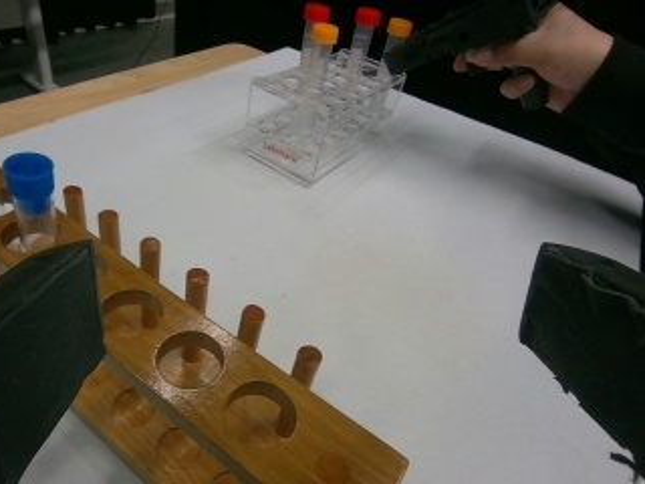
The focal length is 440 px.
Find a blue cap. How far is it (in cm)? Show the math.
Location: (29, 166)
Edges: (28, 154), (28, 212)
Apparent span = 212 - 154 = 58 px
True span: about 2.1 cm
Depth = focal length * true span / apparent span = 440 * 2.1 / 58 = 15.9 cm
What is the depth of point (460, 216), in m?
0.395
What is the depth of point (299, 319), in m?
0.279
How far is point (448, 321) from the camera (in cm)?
29.6
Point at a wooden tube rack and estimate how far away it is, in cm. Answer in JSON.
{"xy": [212, 418], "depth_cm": 13.4}
